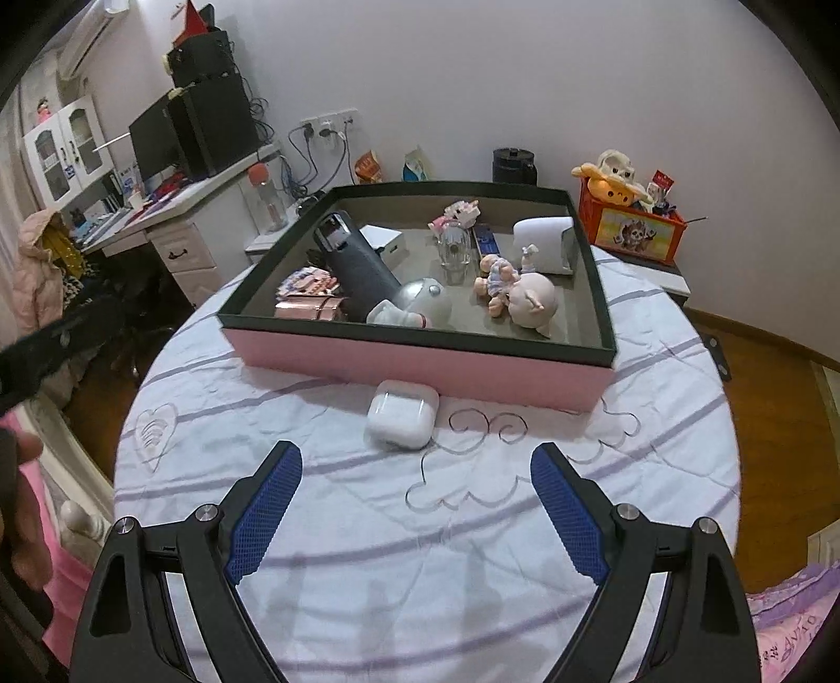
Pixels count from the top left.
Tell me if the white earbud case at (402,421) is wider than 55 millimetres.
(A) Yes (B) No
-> B
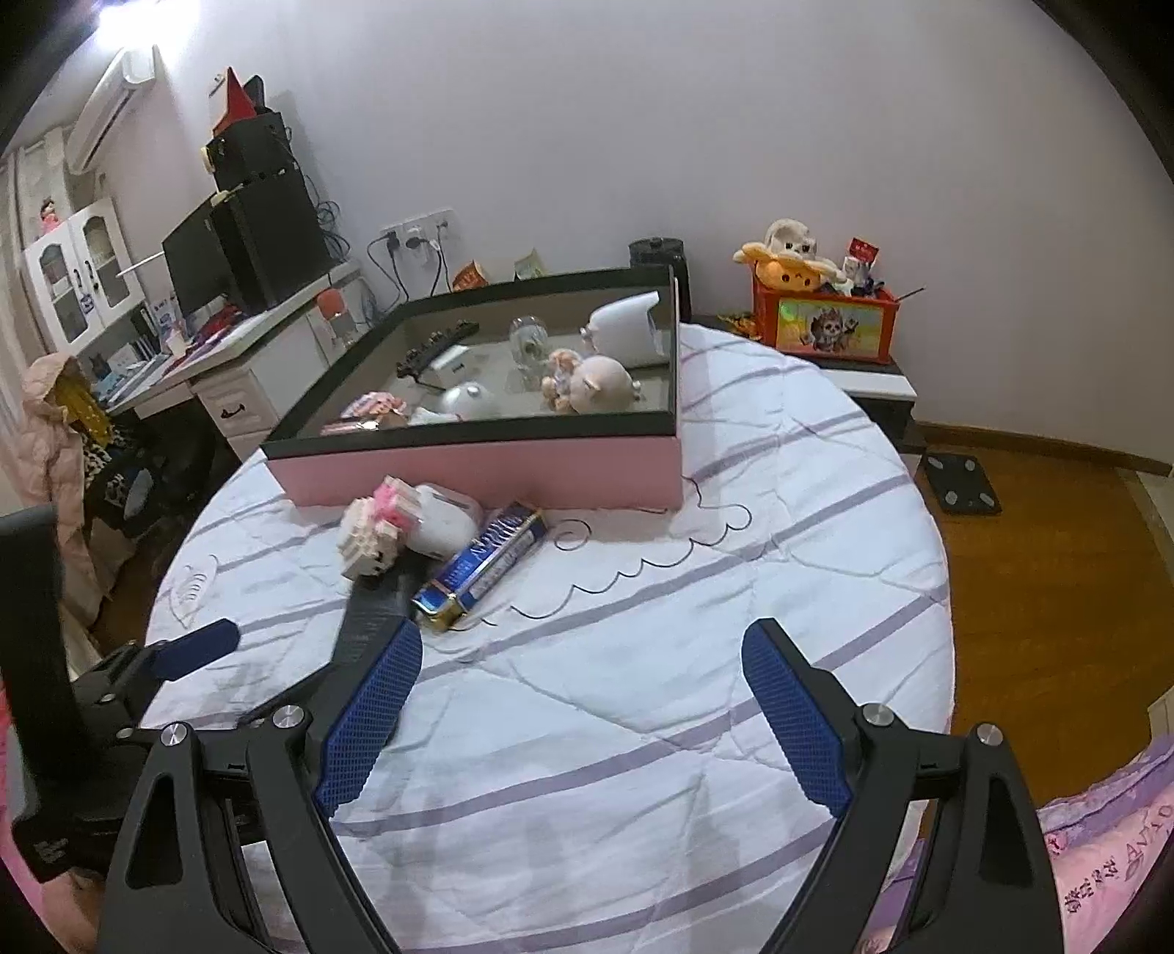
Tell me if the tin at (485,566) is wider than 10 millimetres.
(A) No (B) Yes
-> B
